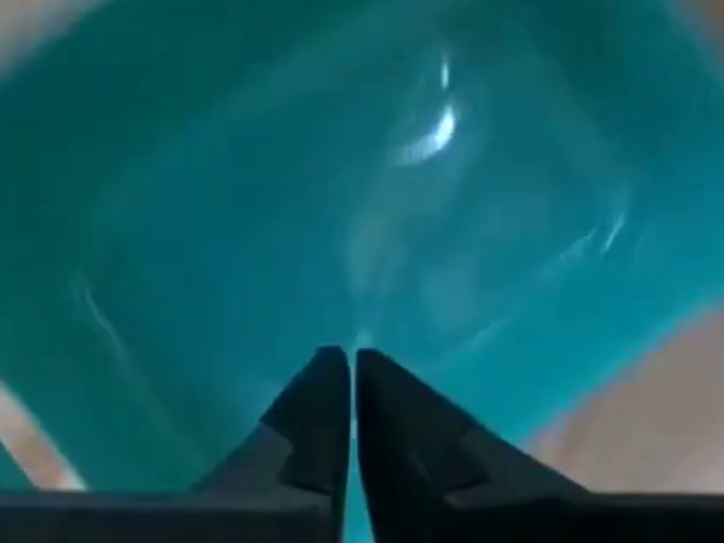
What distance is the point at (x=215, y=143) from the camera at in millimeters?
191 mm
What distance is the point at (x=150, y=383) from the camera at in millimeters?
190 mm
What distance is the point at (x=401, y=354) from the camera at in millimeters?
200 mm
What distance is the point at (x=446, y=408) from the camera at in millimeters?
79 mm
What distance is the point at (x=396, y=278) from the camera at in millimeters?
199 mm
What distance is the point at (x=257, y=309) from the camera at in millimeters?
193 mm
